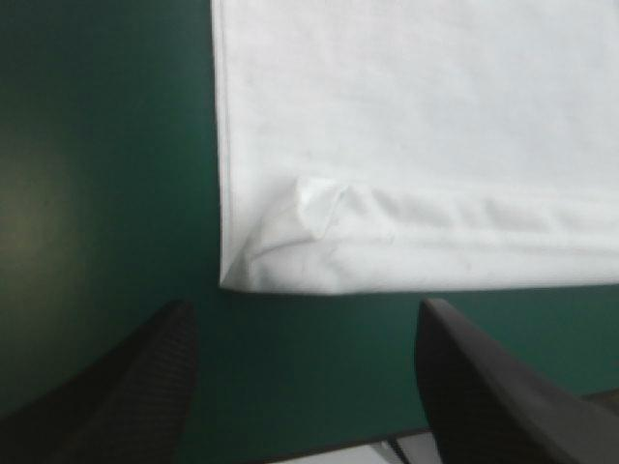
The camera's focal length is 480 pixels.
What's the spatial distance between point (447, 296) and the T-shirt at (406, 145) (inches)?

Approx. 2.2 inches.

Which is farther from the spot the photo was taken from, point (588, 166) or point (218, 212)?

Point (588, 166).

how far away is the T-shirt at (406, 145) from the camera in this shot
In inches, please.

Approx. 6.6 inches.

Camera distance of point (211, 170) (inches)?

Approx. 6.1 inches.

Which one is closer to the lens, point (87, 345) or point (447, 296), in this image?

Point (87, 345).

camera to point (452, 108) distance pls
In inches, please.

Approx. 6.7 inches.

